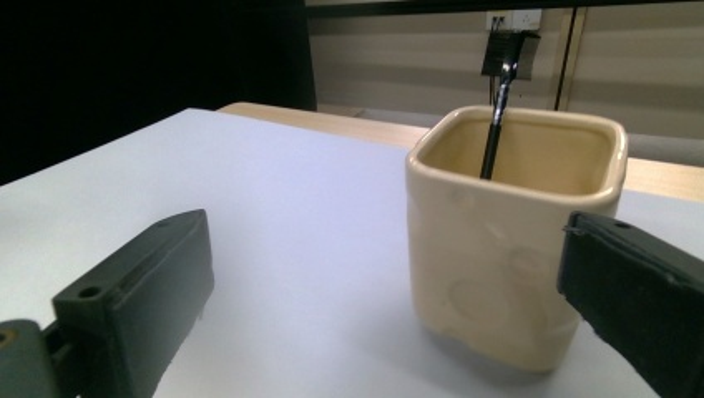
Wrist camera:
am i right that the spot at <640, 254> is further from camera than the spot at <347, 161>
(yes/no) No
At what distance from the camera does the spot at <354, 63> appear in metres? 1.597 meters
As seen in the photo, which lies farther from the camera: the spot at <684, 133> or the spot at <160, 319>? The spot at <684, 133>
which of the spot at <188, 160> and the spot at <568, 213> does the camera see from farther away The spot at <188, 160>
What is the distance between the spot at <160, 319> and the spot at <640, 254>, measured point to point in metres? 0.087 meters
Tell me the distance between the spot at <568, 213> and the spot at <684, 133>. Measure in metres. 1.417 meters
